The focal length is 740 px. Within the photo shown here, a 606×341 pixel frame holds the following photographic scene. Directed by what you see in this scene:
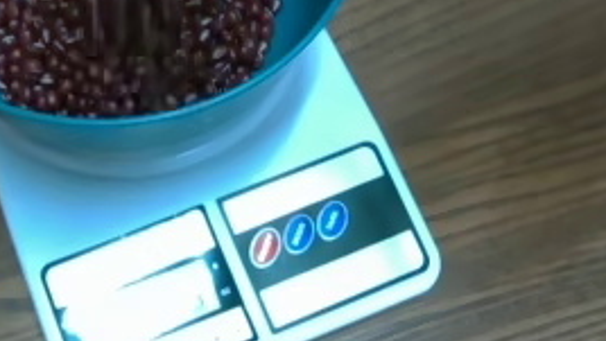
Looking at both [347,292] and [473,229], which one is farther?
[473,229]

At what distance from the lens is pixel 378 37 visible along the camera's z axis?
1.140 ft

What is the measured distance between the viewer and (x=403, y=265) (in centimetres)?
29.3

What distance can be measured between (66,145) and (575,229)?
21.1cm

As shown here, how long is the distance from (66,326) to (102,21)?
11.5cm

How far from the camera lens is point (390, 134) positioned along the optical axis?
33.0 cm

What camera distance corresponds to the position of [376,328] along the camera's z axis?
299 mm

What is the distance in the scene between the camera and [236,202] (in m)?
0.287

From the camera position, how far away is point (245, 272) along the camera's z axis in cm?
28.1

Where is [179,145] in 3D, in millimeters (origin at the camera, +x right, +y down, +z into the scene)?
(-44, -9, 257)

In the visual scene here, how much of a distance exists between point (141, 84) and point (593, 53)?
21.3cm

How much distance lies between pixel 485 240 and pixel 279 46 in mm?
119

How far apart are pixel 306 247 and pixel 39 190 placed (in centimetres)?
10.6

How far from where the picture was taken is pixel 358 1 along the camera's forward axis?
0.353 metres

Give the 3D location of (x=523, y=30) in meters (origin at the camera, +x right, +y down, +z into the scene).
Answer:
(0.099, -0.064, 0.358)

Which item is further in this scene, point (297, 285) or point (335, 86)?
point (335, 86)

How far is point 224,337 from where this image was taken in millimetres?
274

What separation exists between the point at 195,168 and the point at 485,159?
0.127 m

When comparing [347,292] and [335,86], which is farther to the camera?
[335,86]

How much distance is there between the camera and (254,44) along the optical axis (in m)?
0.281

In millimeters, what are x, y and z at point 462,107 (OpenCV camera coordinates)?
(68, -28, 340)
